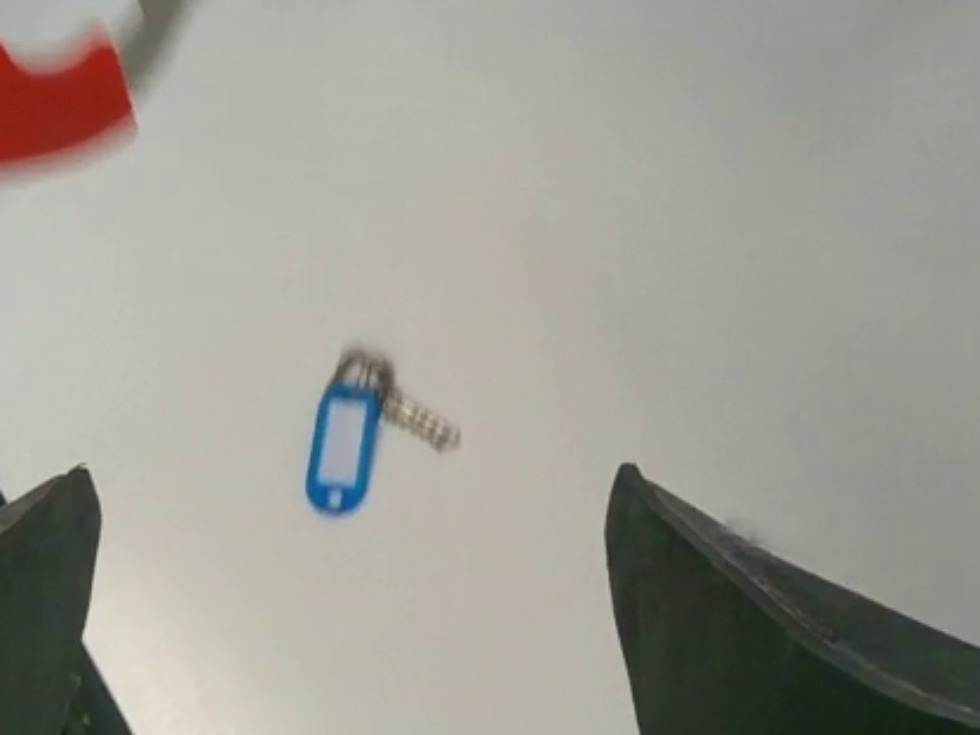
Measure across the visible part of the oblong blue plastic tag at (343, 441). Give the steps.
Physical span: about 4.7 cm
Endpoints: (330, 512), (355, 385)
Apparent span = sqrt((355 - 330)^2 + (512 - 385)^2) = 129 px
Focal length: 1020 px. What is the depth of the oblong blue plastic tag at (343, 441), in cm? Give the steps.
Distance = focal length * physical span / apparent span = 1020 * 4.7 / 129 = 37.2 cm
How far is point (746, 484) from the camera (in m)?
0.34
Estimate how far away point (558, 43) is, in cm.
40.5
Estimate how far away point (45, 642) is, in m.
0.12
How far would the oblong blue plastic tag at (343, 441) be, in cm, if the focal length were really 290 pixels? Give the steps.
Distance = focal length * physical span / apparent span = 290 * 4.7 / 129 = 10.6 cm
